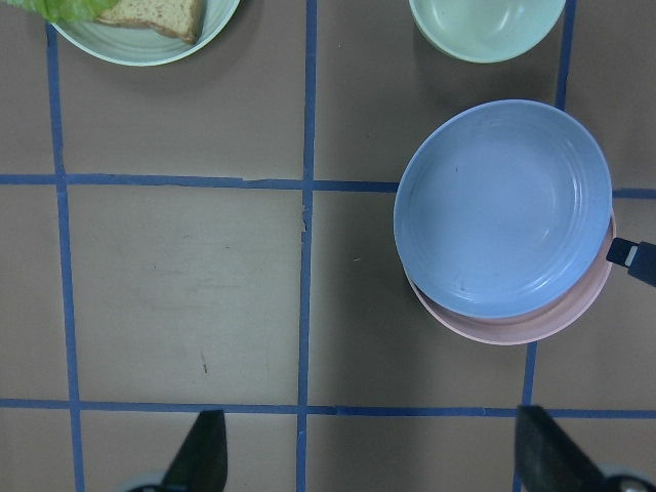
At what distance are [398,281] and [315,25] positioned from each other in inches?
10.45

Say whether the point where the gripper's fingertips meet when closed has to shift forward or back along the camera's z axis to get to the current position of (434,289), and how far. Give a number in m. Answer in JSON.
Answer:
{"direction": "forward", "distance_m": 0.302}

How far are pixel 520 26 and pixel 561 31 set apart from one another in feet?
0.191

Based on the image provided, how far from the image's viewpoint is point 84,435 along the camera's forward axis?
1.707ft

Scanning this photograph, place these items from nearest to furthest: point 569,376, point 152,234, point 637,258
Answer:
point 637,258, point 152,234, point 569,376

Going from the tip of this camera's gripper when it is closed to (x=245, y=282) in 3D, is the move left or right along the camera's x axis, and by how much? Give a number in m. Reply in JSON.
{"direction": "left", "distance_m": 0.102}

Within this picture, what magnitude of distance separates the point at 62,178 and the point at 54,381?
0.219 m

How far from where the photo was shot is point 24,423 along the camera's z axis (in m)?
0.517

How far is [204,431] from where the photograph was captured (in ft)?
0.431

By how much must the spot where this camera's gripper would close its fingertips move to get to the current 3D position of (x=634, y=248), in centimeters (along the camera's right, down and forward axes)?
(23.8, -5.6, 23.0)

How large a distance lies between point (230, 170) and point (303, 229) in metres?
0.094

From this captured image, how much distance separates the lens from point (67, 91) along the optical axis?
45.7 centimetres

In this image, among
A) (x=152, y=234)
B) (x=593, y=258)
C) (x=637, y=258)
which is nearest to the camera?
(x=637, y=258)

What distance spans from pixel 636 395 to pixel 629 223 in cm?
19.2

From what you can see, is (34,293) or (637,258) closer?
(637,258)

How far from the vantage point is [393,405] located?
0.518 metres

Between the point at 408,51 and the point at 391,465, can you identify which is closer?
the point at 408,51

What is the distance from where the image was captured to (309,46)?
17.83 inches

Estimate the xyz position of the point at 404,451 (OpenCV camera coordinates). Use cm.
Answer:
(8.0, 23.0, 52.8)

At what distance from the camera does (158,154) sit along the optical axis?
46.9 cm

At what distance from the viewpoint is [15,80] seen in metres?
0.455

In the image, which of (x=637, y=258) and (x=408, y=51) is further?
(x=408, y=51)

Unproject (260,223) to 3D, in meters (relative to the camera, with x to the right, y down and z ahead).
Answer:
(-0.073, -0.022, 0.482)

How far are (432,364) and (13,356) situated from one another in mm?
447

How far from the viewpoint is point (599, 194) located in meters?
0.439

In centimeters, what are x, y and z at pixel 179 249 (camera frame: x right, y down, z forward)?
(-15.6, 0.5, 48.5)

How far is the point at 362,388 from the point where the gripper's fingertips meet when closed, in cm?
36.7
